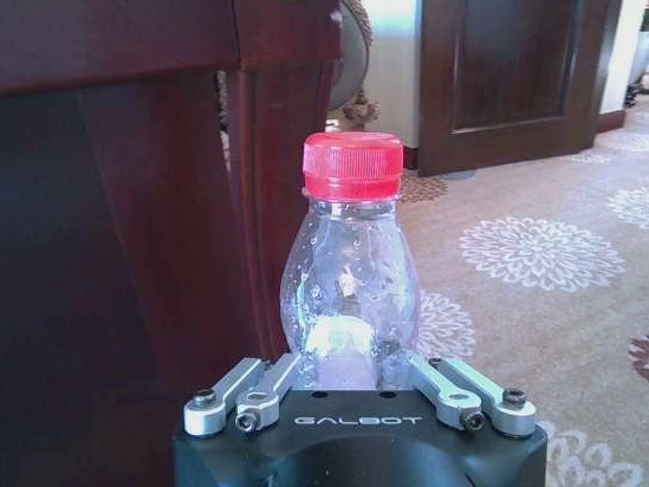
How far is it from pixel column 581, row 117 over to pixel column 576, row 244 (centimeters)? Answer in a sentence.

The segment joining pixel column 581, row 117 and pixel column 576, row 244 has a length of 91.3 centimeters.

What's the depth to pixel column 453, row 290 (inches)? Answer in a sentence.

Measured from the camera, pixel column 453, row 290 is 46.4 inches away.

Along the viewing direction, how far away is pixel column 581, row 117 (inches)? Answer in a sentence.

The camera is separated from pixel column 581, row 117 by 77.9 inches.

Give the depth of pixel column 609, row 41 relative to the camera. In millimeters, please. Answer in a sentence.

The estimated depth of pixel column 609, row 41 from the camera is 1899 millimeters.

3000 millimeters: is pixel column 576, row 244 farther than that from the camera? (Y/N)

N

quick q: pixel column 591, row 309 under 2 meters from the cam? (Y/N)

Y

